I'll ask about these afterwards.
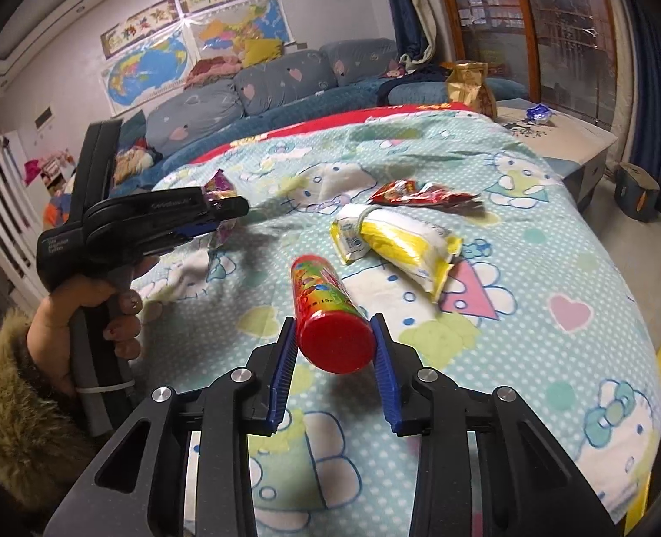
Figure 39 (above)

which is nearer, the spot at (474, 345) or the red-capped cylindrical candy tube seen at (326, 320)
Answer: the red-capped cylindrical candy tube seen at (326, 320)
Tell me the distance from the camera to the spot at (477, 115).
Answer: roughly 389 millimetres
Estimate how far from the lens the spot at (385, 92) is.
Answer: roughly 1729 millimetres
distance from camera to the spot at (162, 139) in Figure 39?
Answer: roughly 1788 millimetres
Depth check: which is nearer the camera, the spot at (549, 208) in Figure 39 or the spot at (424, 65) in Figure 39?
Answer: the spot at (549, 208) in Figure 39
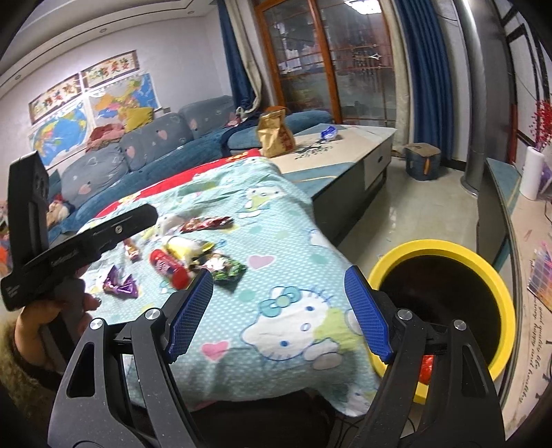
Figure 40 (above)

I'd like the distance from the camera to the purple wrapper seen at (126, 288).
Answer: roughly 267 millimetres
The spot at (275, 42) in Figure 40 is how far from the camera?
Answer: roughly 2106 millimetres
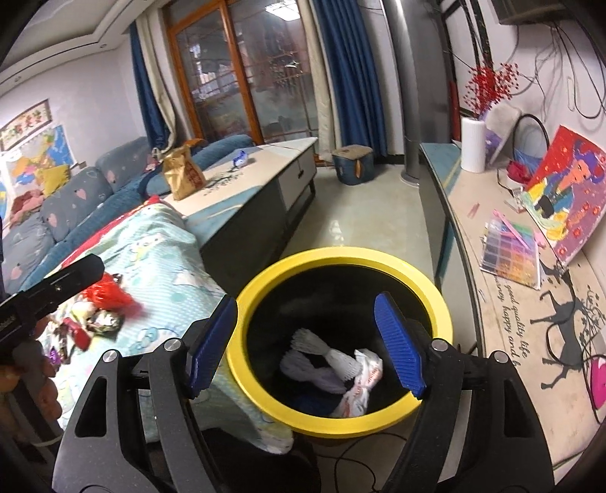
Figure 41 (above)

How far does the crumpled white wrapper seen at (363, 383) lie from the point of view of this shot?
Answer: roughly 356 millimetres
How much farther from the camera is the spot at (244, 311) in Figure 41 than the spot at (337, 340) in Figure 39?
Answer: 179 millimetres
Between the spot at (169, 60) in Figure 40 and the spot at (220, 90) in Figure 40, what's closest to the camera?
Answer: the spot at (169, 60) in Figure 40
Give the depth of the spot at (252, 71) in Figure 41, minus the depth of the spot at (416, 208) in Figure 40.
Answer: 786 millimetres
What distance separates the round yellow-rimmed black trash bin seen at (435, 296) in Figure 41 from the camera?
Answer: roughly 255 millimetres
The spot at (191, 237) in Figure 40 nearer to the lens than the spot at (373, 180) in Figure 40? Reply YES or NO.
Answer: YES
